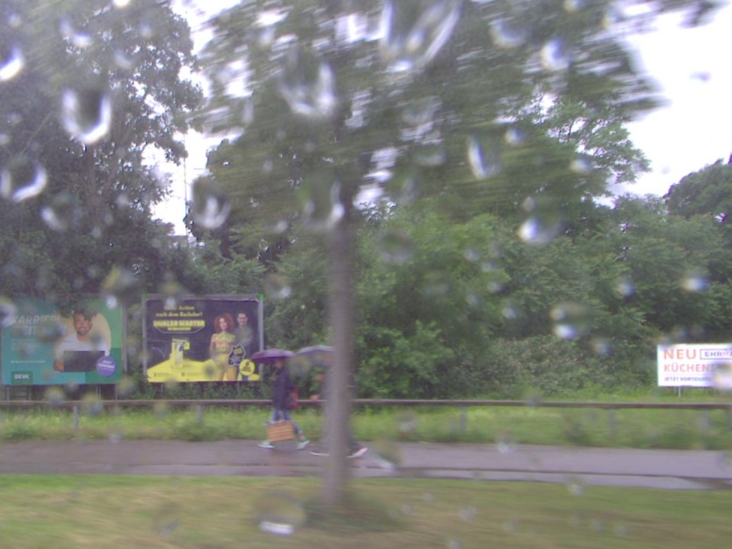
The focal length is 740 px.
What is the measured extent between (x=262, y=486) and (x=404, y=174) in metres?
4.45

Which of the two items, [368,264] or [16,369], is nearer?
[16,369]

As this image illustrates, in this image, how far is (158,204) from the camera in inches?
918

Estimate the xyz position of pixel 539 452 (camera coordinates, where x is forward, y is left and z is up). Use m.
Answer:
(12.56, -2.81, -2.83)

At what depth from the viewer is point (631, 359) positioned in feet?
105

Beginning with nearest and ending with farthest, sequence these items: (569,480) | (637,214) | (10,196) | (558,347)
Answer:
(569,480), (10,196), (558,347), (637,214)

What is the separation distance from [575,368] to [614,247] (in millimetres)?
11356

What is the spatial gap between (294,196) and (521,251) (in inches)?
992

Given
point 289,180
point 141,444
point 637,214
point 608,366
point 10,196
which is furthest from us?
point 637,214

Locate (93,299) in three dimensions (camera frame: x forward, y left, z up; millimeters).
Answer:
(21393, 8235, -674)

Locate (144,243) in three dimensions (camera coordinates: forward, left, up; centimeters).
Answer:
(2076, 639, 92)

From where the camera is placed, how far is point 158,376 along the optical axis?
21908 millimetres

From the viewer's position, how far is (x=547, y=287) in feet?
97.4

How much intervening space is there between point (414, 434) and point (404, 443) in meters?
0.36

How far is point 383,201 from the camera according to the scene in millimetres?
6991

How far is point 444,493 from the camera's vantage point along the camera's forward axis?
8.62m

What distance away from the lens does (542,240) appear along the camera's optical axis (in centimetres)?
3609

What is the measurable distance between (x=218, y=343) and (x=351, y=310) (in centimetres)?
1657

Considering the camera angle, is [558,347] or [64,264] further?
[558,347]

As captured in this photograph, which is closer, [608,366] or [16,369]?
[16,369]

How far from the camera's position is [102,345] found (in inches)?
841

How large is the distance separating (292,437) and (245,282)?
1362cm

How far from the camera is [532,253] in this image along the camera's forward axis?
109 ft
